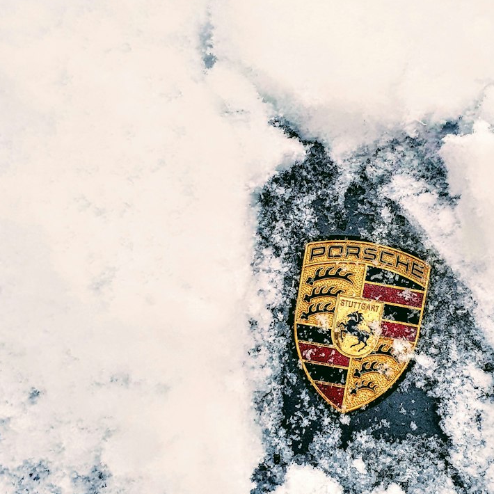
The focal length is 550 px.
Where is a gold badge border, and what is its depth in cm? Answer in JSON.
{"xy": [388, 284], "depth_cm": 20.5}
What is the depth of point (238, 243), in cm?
19.9
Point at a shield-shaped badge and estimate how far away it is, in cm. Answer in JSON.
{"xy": [357, 318], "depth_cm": 20.4}
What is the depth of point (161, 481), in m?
0.193
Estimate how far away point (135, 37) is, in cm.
19.5
